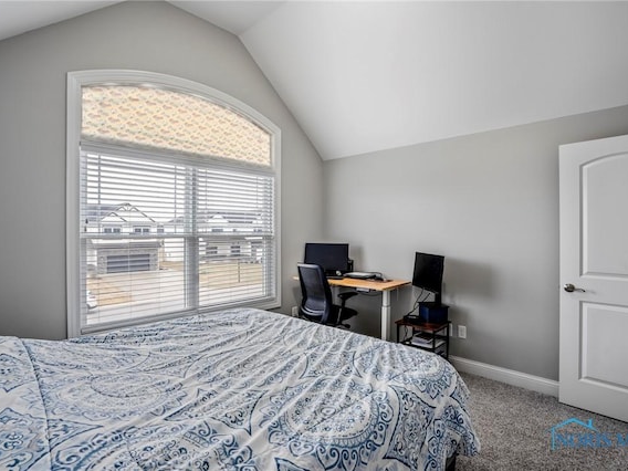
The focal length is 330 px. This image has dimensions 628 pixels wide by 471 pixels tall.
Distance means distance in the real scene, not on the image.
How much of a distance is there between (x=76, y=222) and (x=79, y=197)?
0.19 m

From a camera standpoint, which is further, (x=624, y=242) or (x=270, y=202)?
(x=270, y=202)

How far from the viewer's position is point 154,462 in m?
0.86

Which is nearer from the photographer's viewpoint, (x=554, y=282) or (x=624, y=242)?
(x=624, y=242)

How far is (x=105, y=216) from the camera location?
2.56 metres

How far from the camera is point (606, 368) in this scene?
7.58 feet

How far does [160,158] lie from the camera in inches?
111

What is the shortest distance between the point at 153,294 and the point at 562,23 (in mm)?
3594

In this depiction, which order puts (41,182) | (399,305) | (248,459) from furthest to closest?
1. (399,305)
2. (41,182)
3. (248,459)

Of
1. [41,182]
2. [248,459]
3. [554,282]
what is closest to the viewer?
[248,459]

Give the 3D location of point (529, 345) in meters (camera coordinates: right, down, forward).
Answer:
(1.80, 0.92, 2.77)

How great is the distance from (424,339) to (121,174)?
295 centimetres

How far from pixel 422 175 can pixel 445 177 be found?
23 cm

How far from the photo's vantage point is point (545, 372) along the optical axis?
2.69 meters

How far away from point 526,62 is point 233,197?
2.71 meters

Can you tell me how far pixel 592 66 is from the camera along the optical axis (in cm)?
227

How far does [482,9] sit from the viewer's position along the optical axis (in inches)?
90.0

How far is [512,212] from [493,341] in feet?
3.77

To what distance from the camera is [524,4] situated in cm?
217

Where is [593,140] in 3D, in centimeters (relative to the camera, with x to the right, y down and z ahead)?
(199, -67, 236)

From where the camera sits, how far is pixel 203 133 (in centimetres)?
312

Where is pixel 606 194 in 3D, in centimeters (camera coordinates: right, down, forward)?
(203, -29, 230)
